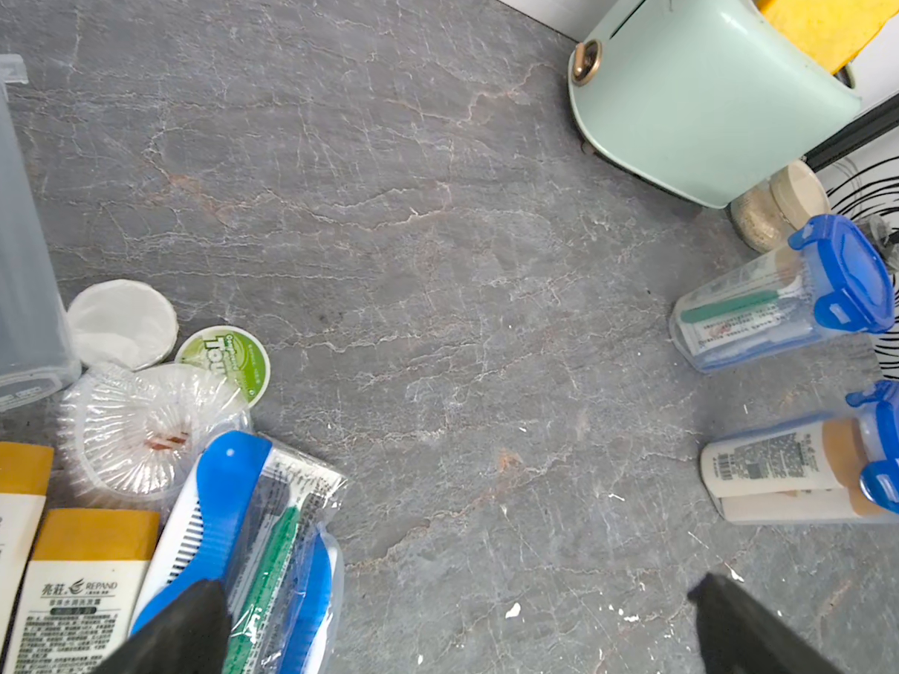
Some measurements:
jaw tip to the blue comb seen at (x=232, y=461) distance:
175 millimetres.
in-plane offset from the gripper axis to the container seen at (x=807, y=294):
Right 258 millimetres, down 66 millimetres.
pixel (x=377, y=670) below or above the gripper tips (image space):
Below.
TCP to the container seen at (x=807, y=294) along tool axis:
271 millimetres.
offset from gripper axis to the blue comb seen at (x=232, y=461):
Left 106 millimetres, down 76 millimetres.
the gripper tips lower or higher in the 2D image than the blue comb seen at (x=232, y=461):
Lower.
